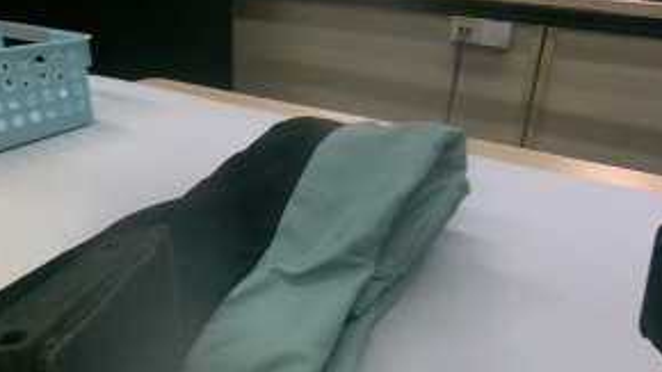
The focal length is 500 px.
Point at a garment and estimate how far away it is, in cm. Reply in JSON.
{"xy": [338, 245], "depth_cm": 23.3}
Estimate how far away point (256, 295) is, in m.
0.216
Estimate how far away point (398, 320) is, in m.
0.256
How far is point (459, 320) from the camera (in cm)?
25.9
